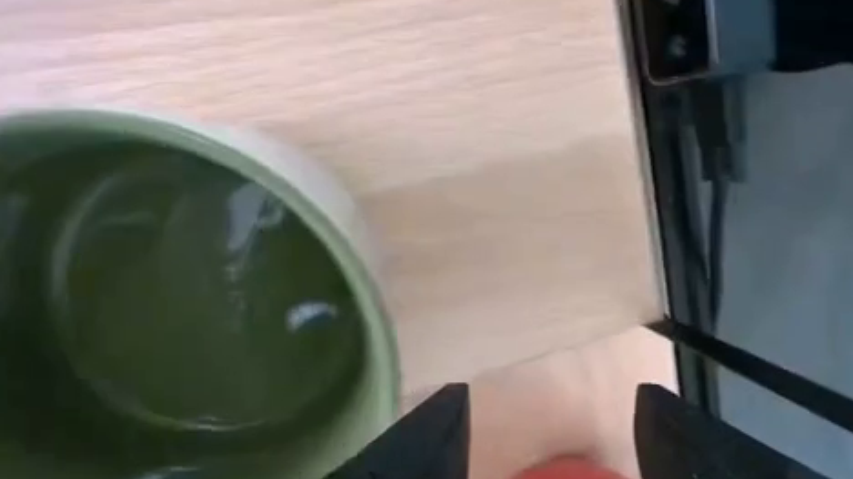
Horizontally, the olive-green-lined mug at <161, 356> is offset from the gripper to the left.
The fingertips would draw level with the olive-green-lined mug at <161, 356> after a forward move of 0.070 m.
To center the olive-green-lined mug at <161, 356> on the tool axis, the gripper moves 0.118 m left and 0.021 m down.
